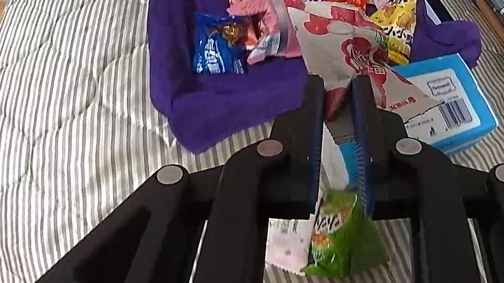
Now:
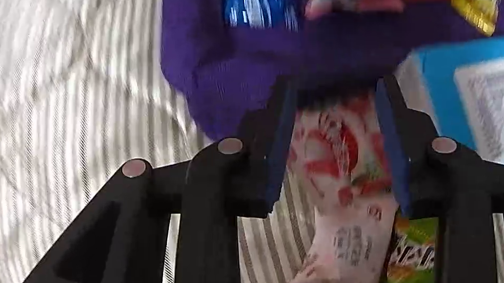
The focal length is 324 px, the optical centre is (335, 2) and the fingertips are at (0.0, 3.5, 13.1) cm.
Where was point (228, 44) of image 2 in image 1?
[195, 85]
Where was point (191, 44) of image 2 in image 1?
[168, 84]
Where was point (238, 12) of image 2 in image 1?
[202, 62]
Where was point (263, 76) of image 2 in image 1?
[219, 106]
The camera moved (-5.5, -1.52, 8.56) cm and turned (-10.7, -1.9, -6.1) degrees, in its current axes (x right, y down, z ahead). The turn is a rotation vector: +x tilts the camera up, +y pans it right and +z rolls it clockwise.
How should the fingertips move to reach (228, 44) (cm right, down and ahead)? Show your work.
Same point in image 1: (195, 85)
Lens distortion: too large to triangulate
Depth by eye ≈ 19.1 cm
Right of the camera ≈ -6.6 cm
Down from the camera ≈ 2.6 cm
Offset = (right, down, depth) - fingertips = (-6.6, 2.6, 19.1) - (0.0, 3.5, 13.1) = (-6.6, -0.9, 6.0) cm
If I closed now, would that point be between the fingertips? no
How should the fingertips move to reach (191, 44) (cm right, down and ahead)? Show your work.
Same point in image 1: (168, 84)
Lens distortion: too large to triangulate
Depth by eye ≈ 15.4 cm
Right of the camera ≈ -7.4 cm
Down from the camera ≈ 2.2 cm
Offset = (right, down, depth) - fingertips = (-7.4, 2.2, 15.4) - (0.0, 3.5, 13.1) = (-7.4, -1.3, 2.3) cm
If I closed now, would that point be between the fingertips? no
